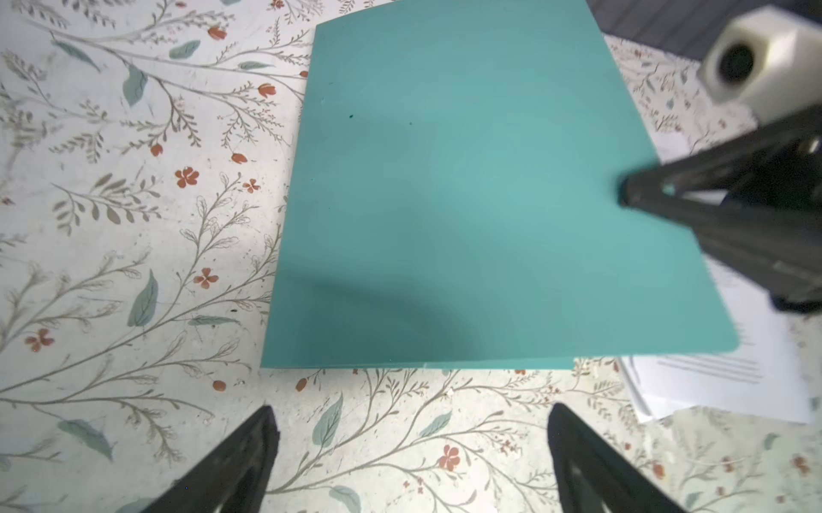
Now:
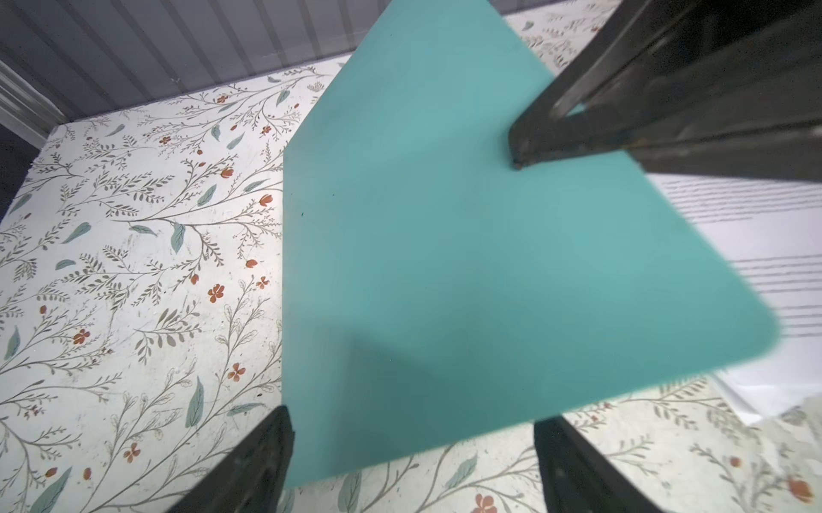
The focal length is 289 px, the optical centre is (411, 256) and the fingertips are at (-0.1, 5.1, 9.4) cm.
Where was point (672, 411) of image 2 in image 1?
[598, 404]
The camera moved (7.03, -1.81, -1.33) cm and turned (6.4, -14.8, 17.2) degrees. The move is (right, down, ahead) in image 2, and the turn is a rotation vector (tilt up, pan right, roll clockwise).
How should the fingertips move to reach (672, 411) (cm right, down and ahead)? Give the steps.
Same point in image 1: (598, 404)
Lens distortion: small
Without the rotation = (598, 404) rotated by (-6.4, 14.8, -17.2) degrees = (807, 397)
Parallax in x = 807 - 672 = 135 px
Pixels from centre = 807 - 411 = 396 px
Depth = (focal length * move right - pixels from centre * move ahead) / parallax = (289 * 7.03 - 396 * (-1.33)) / 135 = (2031.67 - (-526.68)) / 135 = 2558.35 / 135 = 19.0 cm
Right of the camera ~ 17.3 cm
Down from the camera ~ 9.6 cm
Offset = (right, down, depth) - fingertips = (17.3, 9.6, 19.0) - (-0.1, 5.1, 9.4) = (17.4, 4.5, 9.6) cm
Would the fingertips close on that exact spot? no
